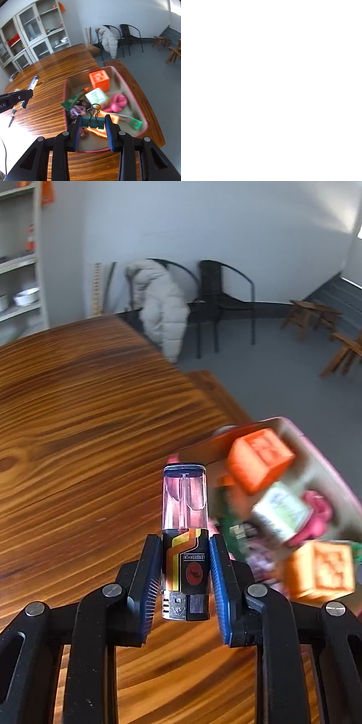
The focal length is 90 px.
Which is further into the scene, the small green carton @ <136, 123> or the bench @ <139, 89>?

the bench

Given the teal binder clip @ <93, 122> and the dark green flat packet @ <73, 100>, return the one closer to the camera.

the teal binder clip

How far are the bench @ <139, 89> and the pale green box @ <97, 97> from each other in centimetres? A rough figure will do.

56 cm

